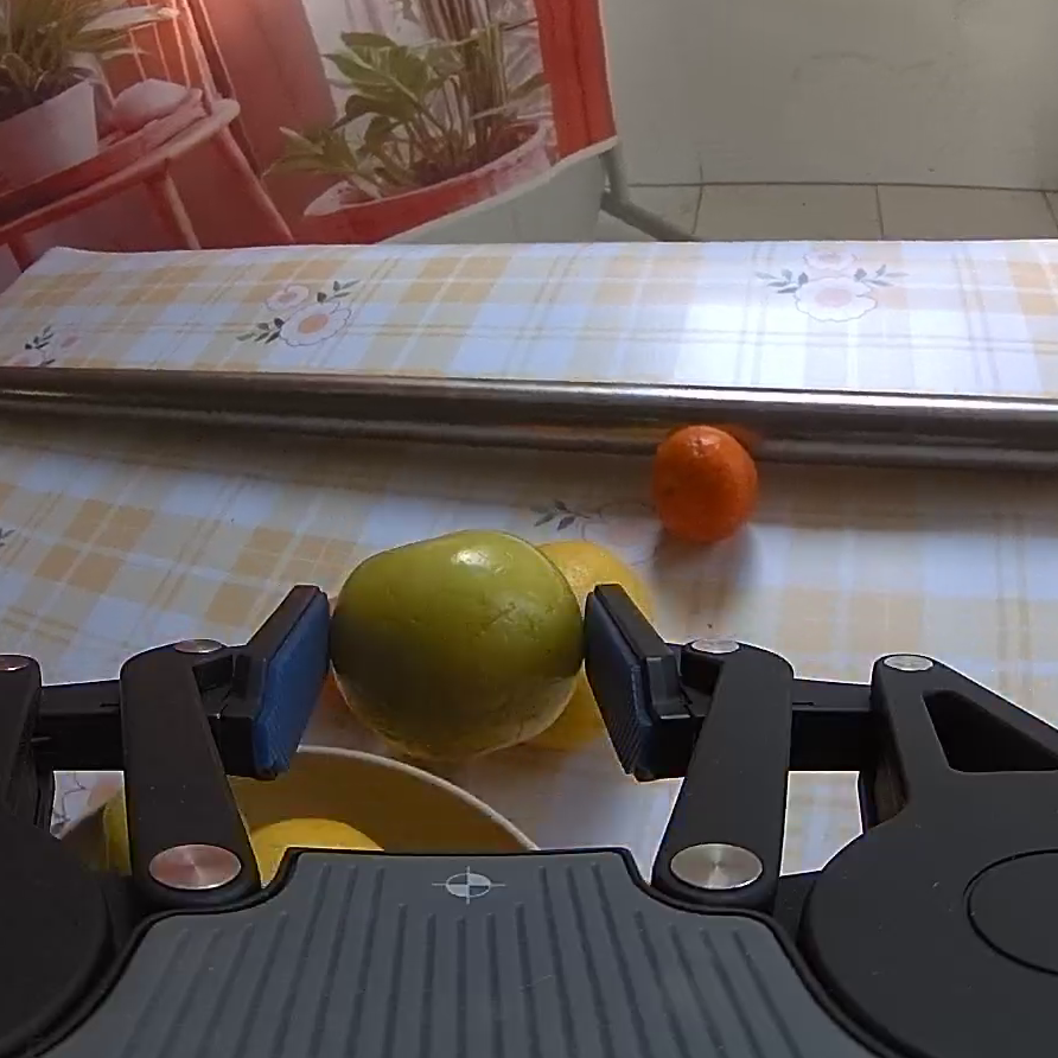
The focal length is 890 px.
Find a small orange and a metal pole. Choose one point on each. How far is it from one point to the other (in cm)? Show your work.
Small orange: pixel (706, 472), depth ≈ 28.8 cm
Metal pole: pixel (501, 413), depth ≈ 35.3 cm
Difference in the image plane ≈ 6.8 cm
Depth difference = 35.3 - 28.8 = 6.5 cm
Total distance = sqrt(difference in the image plane^2 + depth difference^2) = sqrt(6.8^2 + 6.5^2) = 9.4 cm
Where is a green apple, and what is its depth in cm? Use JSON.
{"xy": [454, 633], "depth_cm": 12.7}
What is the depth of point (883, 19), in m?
1.140
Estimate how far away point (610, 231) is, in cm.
133.3
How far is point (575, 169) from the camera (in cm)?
125.0
